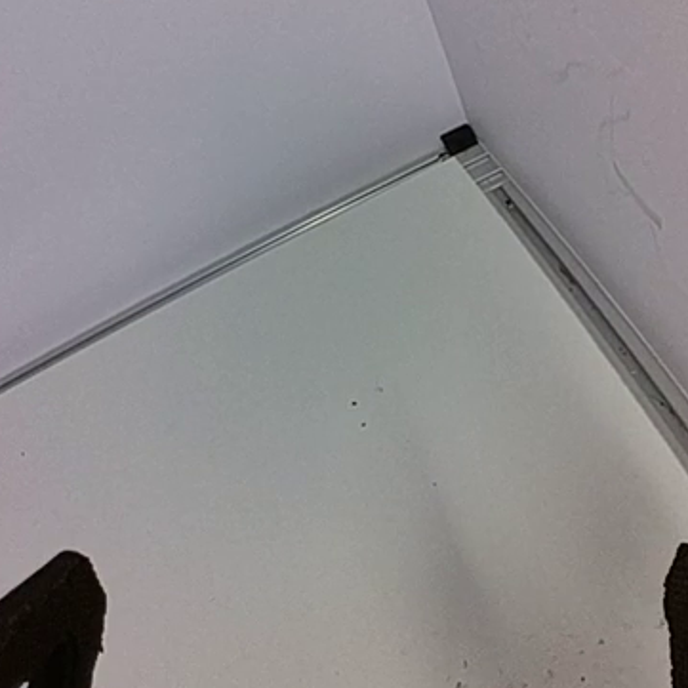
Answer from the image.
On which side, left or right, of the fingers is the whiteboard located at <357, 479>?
Left
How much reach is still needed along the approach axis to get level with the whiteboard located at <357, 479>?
Around 226 mm
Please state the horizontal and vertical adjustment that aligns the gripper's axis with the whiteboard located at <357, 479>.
Left 18 mm and down 205 mm
